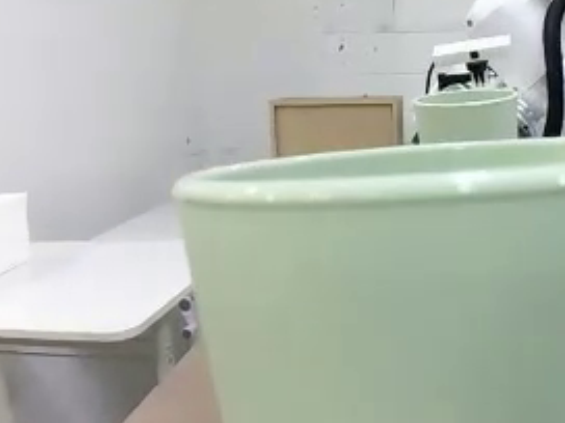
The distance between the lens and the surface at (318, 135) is 2.45 m.
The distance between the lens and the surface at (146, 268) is 1.53 m.
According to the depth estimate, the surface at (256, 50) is 3.74 m from the camera.
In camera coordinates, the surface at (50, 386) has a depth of 2.29 m.
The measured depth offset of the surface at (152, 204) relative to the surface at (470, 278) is 3.16 m.
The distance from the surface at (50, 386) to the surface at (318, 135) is 1.18 m.
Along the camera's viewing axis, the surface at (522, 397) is 0.07 m out.
